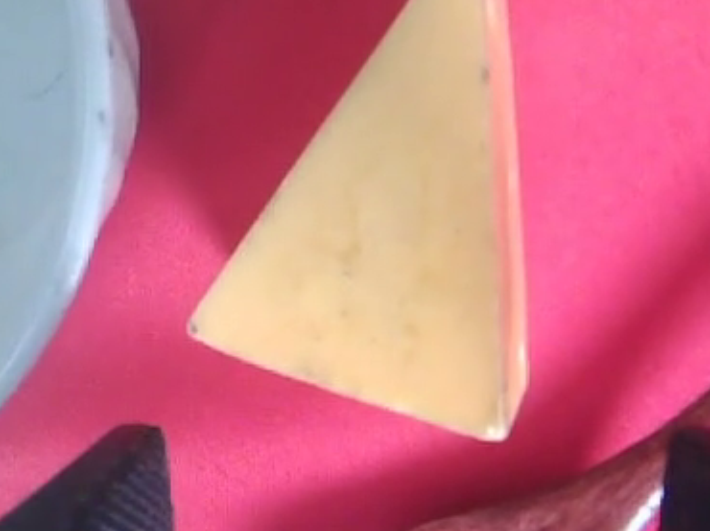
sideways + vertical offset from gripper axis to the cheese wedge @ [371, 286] To line the gripper up with the cheese wedge @ [371, 286] in its own frame, it should move 0.7 centimeters left and 2.0 centimeters up.
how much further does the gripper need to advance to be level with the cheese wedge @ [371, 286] Measured along the approach axis, the fingertips are short of the cheese wedge @ [371, 286] by 2.0 centimeters.
